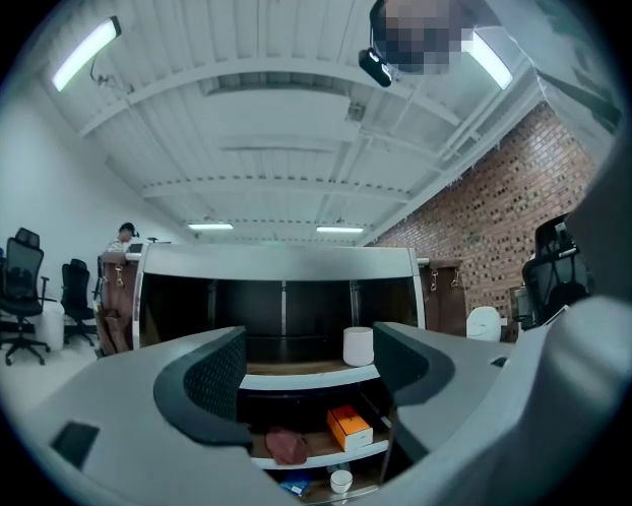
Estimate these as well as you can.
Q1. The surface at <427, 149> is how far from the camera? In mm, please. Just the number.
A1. 1596

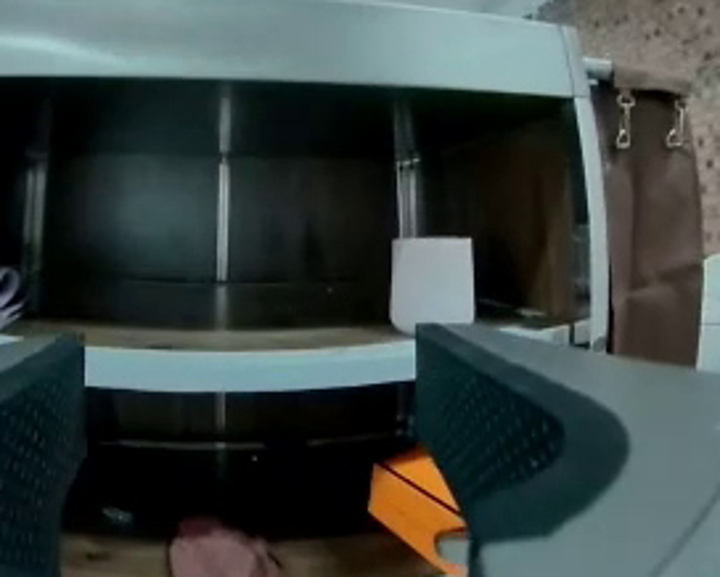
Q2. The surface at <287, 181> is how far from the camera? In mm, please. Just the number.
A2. 712

